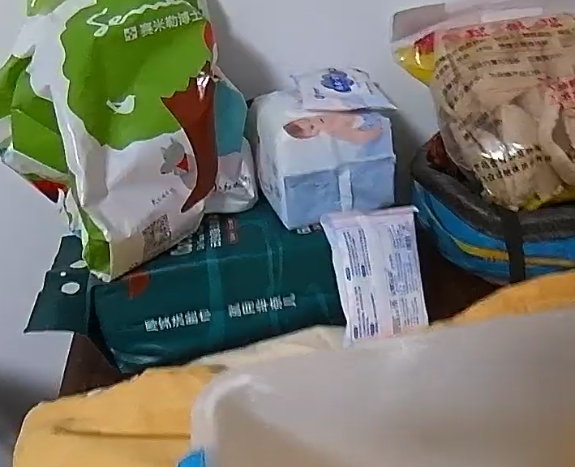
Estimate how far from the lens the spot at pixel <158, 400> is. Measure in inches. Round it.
17

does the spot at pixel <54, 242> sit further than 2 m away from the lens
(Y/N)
N

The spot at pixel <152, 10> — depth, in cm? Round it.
49

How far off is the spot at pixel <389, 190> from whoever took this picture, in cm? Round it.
53

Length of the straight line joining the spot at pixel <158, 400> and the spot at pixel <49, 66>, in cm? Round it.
29

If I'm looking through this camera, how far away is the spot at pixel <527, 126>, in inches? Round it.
20

